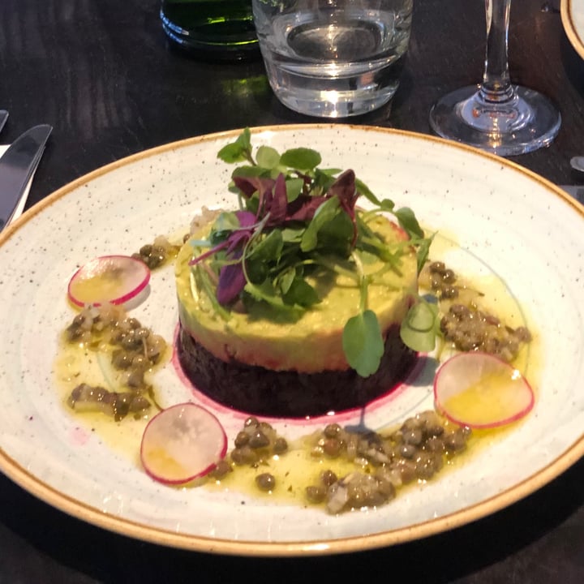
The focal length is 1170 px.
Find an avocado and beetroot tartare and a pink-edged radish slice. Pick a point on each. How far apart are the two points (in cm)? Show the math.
Avocado and beetroot tartare: at (297, 289), depth ≈ 38.5 cm
Pink-edged radish slice: at (481, 391), depth ≈ 39.4 cm
Difference in the image plane ≈ 7.1 cm
Depth difference = 39.4 - 38.5 = 0.9 cm
Distance = sqrt(difference in the image plane^2 + depth difference^2) = sqrt(7.1^2 + 0.9^2) = 7.2 cm
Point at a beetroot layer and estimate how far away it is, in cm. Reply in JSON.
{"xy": [290, 383], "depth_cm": 40.1}
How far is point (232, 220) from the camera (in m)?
0.40
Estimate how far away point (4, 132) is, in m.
0.58
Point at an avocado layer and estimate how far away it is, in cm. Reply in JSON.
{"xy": [302, 332], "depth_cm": 38.5}
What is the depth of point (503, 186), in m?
0.46
